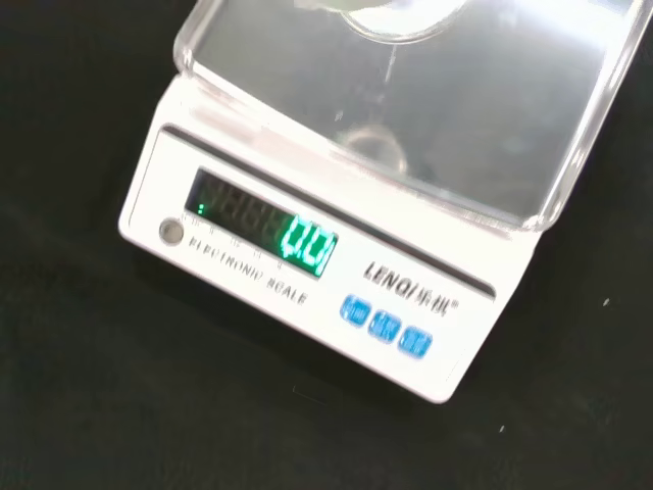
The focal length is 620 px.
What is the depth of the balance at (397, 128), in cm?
27.7
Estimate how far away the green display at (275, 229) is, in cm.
30.8
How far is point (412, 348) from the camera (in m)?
0.300
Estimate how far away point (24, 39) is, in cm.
37.1
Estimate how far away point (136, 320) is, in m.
0.336
